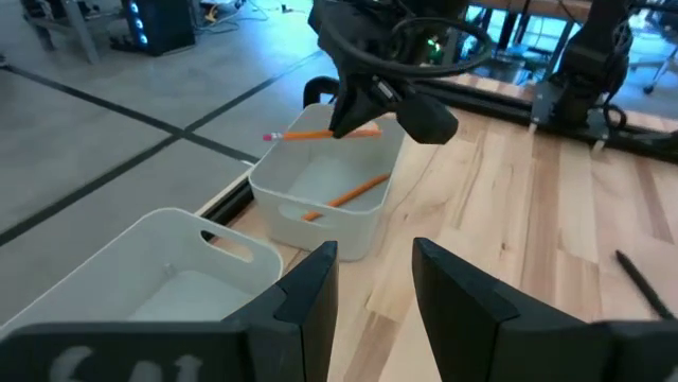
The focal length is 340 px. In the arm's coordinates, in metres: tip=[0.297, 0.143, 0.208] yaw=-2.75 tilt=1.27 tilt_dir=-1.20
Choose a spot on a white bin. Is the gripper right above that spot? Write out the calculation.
White bin: at (307, 171)
Going straight down, the gripper lands: below the picture
Error right in the picture ≈ -0.050 m
Error up in the picture ≈ 0.331 m
Picture right, in the arm's axes = (cos(yaw), sin(yaw)) = (cos(-2.75), sin(-2.75)) = (-0.924, -0.382)
Picture up, in the arm's axes = (-sin(yaw), cos(yaw)) = (0.382, -0.924)
Move = error right * picture right + error up * picture up = -0.050 * (-0.924, -0.382) + 0.331 * (0.382, -0.924) = (0.173, -0.287) m
New position = tip + move = (0.297, 0.143) + (0.173, -0.287) = (0.470, -0.144) m
Length of the move = sqrt(0.173^2 + (-0.287)^2) = 0.335 m
Lined up (within 0.02 m)? 0.335 >= 0.02, so no
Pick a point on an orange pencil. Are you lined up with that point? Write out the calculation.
Orange pencil: at (371, 185)
Going straight down, the gripper lands: below the picture
Error right in the picture ≈ 0.038 m
Error up in the picture ≈ 0.300 m
Picture right, in the arm's axes = (cos(yaw), sin(yaw)) = (cos(-2.75), sin(-2.75)) = (-0.924, -0.382)
Picture up, in the arm's axes = (-sin(yaw), cos(yaw)) = (0.382, -0.924)
Move = error right * picture right + error up * picture up = 0.038 * (-0.924, -0.382) + 0.300 * (0.382, -0.924) = (0.079, -0.292) m
New position = tip + move = (0.297, 0.143) + (0.079, -0.292) = (0.376, -0.149) m
Length of the move = sqrt(0.079^2 + (-0.292)^2) = 0.302 m
Lined up (within 0.02 m)? 0.302 >= 0.02, so no
